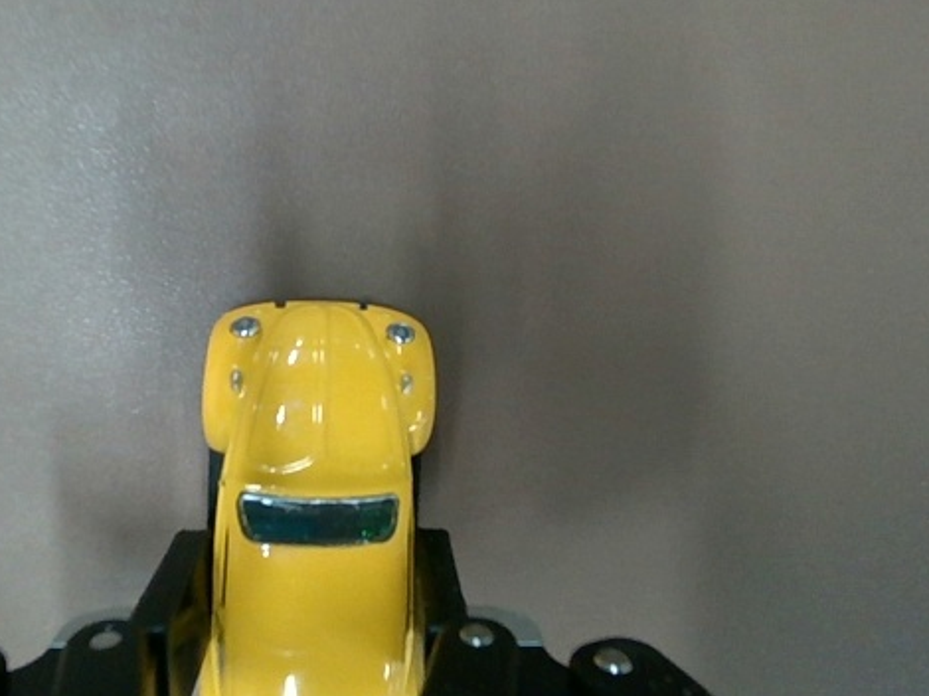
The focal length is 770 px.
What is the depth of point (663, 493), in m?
0.18
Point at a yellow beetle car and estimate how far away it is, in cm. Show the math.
Pixel: (319, 390)
Endpoints: (213, 523), (413, 524)
Size in pixels = sqrt((413 - 213)^2 + (524 - 523)^2) = 200 px
Actual size: about 3.6 cm
Depth = focal length * actual size / size in pixels = 770 * 3.6 / 200 = 13.9 cm
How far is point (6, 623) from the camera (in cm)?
16.6
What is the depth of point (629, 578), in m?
0.18
